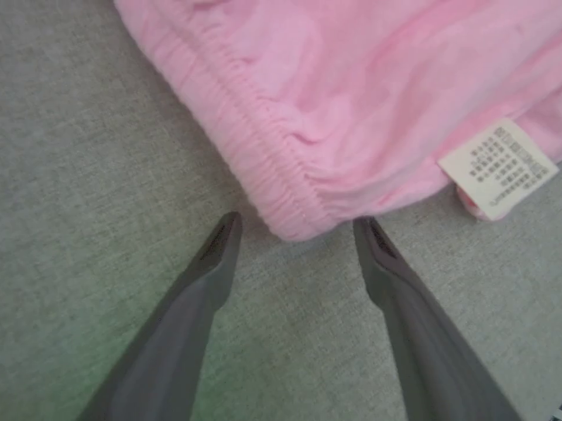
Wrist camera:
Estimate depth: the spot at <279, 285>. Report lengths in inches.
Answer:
The camera is 4.3 inches from the spot at <279, 285>.
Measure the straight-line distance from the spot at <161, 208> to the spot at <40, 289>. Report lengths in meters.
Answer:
I'd say 0.043 meters.
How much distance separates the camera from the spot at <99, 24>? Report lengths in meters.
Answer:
Close to 0.103 meters.
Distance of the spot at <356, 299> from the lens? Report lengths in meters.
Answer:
Depth: 0.116 meters.
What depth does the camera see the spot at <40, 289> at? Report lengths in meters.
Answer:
Estimated at 0.088 meters.
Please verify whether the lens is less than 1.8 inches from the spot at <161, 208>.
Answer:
No
